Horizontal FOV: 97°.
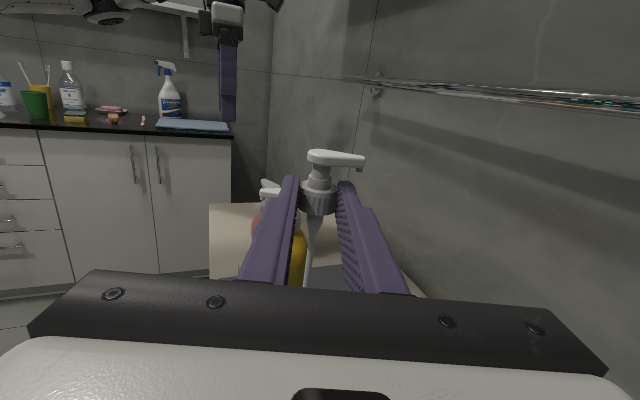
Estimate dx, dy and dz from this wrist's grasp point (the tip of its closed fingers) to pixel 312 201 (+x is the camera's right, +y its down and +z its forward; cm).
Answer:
(-0.3, 0.6, -2.0)

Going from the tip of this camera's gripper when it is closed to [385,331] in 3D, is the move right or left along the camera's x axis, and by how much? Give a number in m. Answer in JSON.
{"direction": "right", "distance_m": 0.017}

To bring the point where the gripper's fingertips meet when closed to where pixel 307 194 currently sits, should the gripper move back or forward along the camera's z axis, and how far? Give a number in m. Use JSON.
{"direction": "back", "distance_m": 0.020}

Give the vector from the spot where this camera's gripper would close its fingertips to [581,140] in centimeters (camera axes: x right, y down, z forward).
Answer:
(26.0, -5.4, 7.1)

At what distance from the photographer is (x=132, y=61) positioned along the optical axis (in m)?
1.409

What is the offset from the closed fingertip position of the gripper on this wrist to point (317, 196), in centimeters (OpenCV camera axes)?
(0.0, 0.3, -2.2)

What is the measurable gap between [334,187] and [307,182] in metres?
0.019

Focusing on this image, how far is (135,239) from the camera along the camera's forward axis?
1.348 m

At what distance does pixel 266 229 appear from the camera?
12.5 centimetres

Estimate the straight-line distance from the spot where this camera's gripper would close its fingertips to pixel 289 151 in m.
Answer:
1.128

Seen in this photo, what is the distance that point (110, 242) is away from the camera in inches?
51.77

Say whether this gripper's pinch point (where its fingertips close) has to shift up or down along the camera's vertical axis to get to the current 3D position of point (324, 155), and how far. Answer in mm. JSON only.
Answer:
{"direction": "up", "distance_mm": 23}

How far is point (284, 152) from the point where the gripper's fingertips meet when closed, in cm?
122.0

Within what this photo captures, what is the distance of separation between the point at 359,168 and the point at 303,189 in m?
0.040

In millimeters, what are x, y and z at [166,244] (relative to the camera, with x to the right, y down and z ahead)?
(-765, 222, 1409)

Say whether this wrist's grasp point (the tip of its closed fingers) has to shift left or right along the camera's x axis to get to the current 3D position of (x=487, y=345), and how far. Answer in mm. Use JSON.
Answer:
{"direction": "right", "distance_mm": 42}

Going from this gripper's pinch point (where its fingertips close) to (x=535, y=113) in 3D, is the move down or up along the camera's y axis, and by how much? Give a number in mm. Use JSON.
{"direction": "up", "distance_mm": 92}

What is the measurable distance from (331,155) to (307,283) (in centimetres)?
10.7

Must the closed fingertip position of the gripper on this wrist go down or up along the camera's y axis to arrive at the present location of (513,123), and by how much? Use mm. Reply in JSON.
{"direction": "up", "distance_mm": 87}

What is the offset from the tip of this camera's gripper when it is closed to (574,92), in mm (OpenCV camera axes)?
(201, -79, 13)
